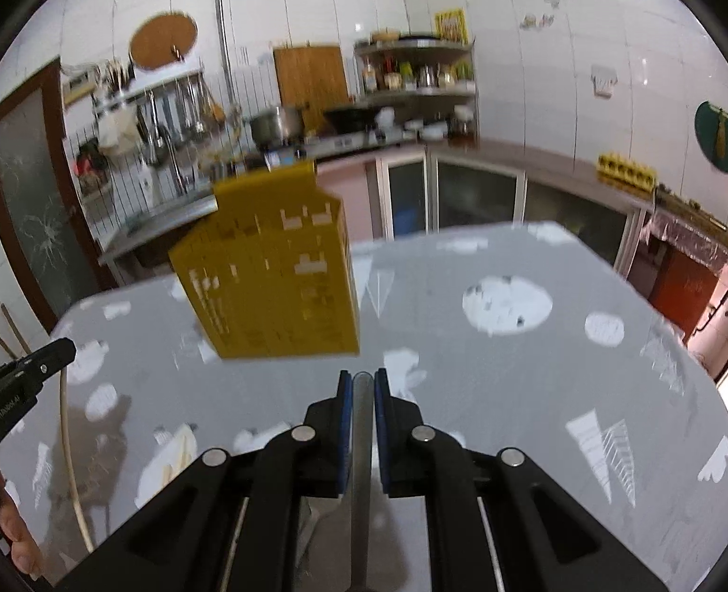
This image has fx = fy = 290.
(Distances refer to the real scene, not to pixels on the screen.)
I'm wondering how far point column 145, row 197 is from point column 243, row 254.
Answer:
Roughly 1.360 m
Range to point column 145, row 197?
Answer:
Roughly 1.059 m
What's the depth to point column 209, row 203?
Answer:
Roughly 0.867 m
